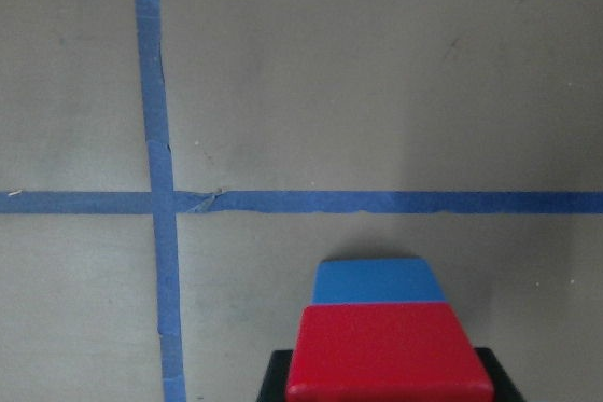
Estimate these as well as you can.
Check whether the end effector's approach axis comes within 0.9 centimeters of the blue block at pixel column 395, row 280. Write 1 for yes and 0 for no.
0

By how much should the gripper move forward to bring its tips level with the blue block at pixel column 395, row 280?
I'd say 4 centimeters.

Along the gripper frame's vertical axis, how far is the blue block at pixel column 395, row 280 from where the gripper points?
It's 2 centimeters up in the gripper's frame.

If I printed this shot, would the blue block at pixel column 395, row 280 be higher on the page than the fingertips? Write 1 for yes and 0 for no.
1.

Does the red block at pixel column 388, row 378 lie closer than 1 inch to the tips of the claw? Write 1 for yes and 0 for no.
0

